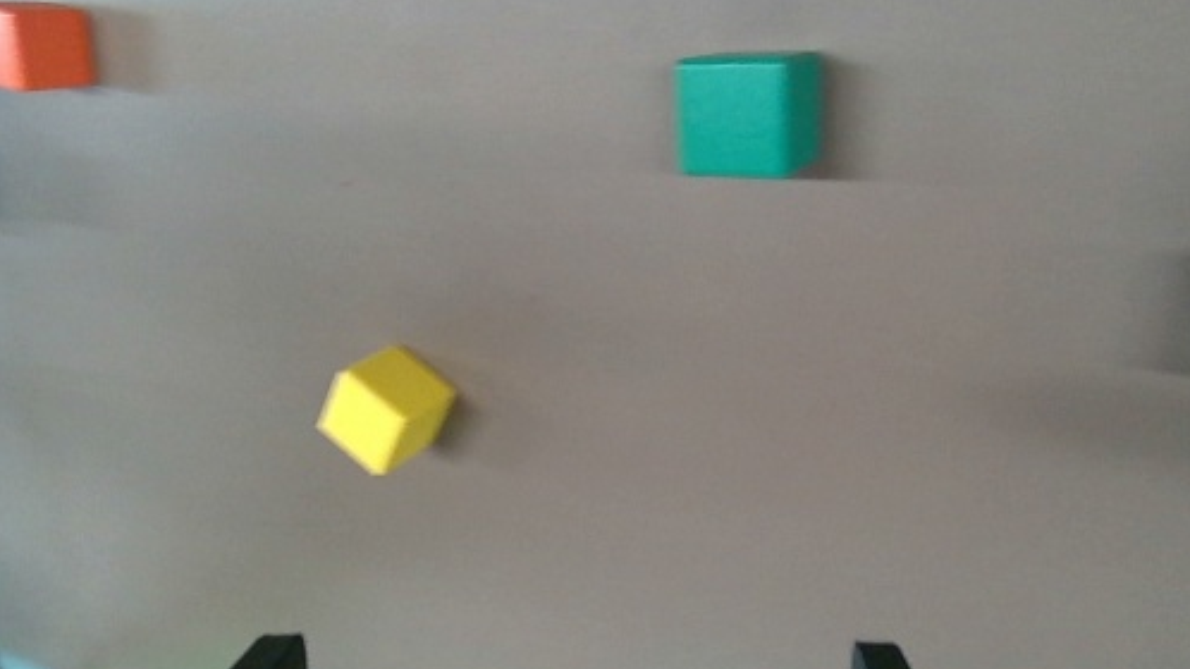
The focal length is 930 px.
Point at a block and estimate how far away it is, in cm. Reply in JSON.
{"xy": [749, 106], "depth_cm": 37.8}
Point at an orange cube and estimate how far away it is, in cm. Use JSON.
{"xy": [27, 46], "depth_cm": 57.4}
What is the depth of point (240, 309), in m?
0.62
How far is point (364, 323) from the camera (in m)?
0.58
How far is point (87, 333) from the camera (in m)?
0.71
